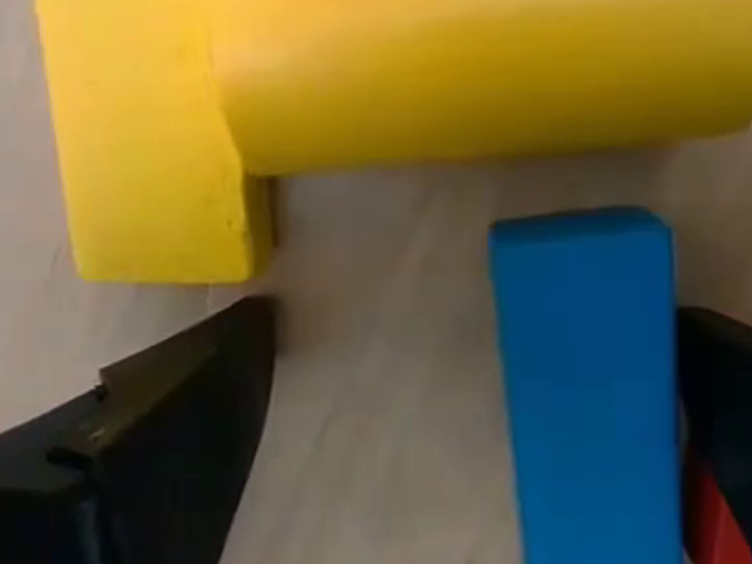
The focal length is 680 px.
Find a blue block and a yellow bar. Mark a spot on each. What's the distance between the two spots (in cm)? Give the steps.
Blue block: at (580, 263), depth ≈ 8.3 cm
Yellow bar: at (557, 23), depth ≈ 6.6 cm
Difference in the image plane ≈ 2.5 cm
Depth difference = 8.3 - 6.6 = 1.7 cm
Total distance = √(difference in the image plane² + depth difference²) = √(2.5² + 1.7²) = 3.0 cm
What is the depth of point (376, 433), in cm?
10.6
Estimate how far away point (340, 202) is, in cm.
9.6
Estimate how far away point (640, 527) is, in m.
0.093
